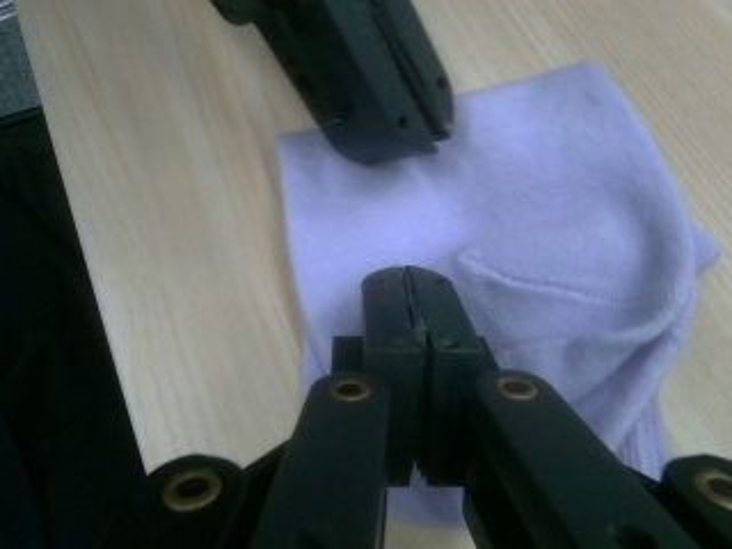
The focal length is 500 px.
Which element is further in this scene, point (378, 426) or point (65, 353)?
point (65, 353)

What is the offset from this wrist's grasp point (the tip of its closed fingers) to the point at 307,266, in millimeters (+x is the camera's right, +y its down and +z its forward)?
(-21, -8, 11)

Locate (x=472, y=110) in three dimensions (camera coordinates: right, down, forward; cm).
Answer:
(2.9, -4.4, 13.4)

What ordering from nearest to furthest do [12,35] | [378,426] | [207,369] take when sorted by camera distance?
1. [378,426]
2. [207,369]
3. [12,35]

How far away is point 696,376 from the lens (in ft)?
0.376

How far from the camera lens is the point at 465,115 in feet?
0.438

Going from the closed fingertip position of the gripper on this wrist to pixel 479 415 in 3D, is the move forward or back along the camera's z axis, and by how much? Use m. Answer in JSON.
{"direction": "back", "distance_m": 0.049}

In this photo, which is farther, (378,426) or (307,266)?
(307,266)

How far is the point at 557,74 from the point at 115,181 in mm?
125

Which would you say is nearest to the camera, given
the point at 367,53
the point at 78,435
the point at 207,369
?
the point at 367,53

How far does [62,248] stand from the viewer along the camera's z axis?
0.757ft

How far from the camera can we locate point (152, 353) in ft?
0.394

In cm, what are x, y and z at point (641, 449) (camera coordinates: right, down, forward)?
(5.8, 3.7, 10.6)

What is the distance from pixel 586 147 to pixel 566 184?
11mm

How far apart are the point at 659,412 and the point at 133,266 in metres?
0.131

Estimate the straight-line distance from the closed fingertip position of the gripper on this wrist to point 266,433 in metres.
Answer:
0.042

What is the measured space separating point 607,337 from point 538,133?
56 mm

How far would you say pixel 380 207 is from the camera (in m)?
0.128

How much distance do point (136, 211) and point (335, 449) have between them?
10.3 cm

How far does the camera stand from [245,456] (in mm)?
112

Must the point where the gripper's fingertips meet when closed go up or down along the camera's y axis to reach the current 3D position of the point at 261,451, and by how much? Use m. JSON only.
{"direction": "down", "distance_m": 0.034}

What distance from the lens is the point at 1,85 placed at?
747 millimetres

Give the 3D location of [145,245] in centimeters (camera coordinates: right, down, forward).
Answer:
(-5.8, -0.8, 12.9)

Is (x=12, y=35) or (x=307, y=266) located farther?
(x=12, y=35)

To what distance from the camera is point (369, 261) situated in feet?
0.379

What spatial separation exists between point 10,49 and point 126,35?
32.85 inches

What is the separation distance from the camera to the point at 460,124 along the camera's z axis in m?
0.133
